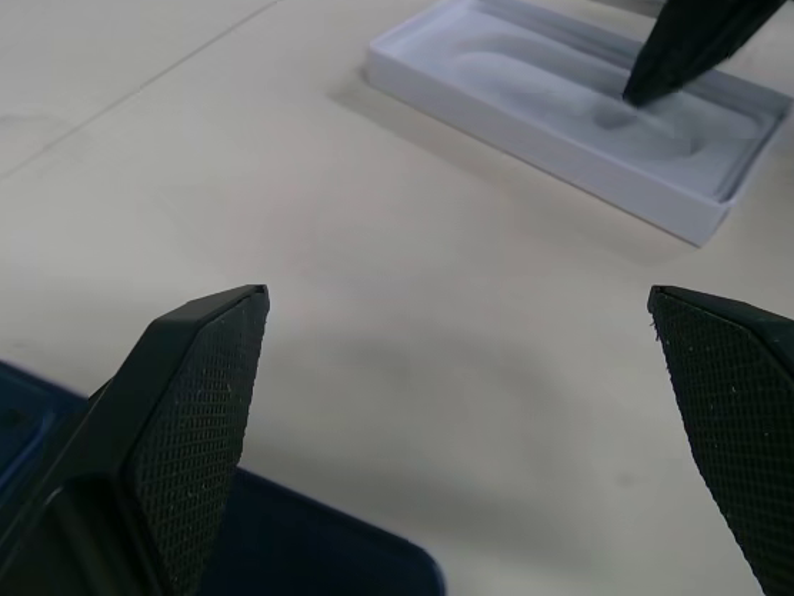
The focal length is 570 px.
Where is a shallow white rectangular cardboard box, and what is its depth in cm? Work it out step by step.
Pixel: (514, 73)
Endpoints: (421, 14), (750, 175)
Span in the image = √((750 - 421)² + (175 - 14)²) = 366 px
Actual span ≈ 16.9 cm
Depth = focal length × actual span / span in the image = 570 × 16.9 / 366 = 26.3 cm
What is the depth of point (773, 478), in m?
0.069
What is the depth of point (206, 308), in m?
0.084
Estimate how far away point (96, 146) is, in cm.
22.9
